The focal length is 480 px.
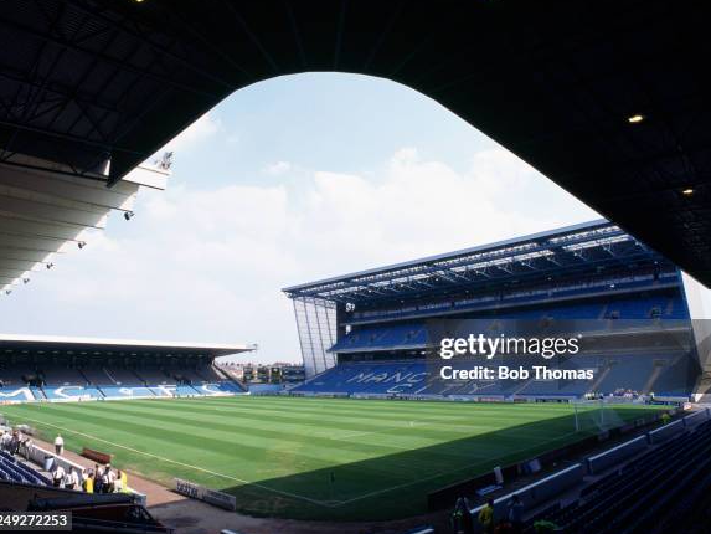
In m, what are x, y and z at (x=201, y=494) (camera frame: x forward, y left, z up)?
(17.24, 5.53, -8.19)

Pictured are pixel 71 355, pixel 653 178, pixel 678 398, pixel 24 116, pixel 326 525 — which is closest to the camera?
pixel 24 116

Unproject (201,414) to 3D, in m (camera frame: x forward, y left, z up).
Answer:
(45.30, 14.53, -13.90)

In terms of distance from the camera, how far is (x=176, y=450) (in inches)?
1063

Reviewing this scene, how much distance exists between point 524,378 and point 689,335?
59.8 ft

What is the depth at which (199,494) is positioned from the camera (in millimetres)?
17322

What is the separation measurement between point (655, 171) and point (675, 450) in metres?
11.0

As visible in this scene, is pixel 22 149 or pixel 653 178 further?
pixel 653 178

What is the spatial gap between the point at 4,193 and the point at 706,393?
193 feet

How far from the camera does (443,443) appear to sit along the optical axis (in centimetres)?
2730

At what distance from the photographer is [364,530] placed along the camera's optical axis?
1418cm

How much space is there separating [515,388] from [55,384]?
63319 millimetres

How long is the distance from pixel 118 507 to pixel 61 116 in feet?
33.6

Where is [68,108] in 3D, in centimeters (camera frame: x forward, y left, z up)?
(1280, 766, 423)

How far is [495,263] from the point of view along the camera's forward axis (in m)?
63.1

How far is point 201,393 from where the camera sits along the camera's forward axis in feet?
254

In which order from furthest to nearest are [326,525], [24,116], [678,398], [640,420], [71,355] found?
[71,355]
[678,398]
[640,420]
[326,525]
[24,116]

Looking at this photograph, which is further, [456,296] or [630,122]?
[456,296]

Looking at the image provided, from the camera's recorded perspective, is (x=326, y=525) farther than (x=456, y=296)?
No

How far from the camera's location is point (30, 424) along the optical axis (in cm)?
3907

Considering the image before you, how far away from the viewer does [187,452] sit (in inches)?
1033

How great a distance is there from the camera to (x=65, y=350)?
2898 inches

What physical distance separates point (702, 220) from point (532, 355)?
143ft
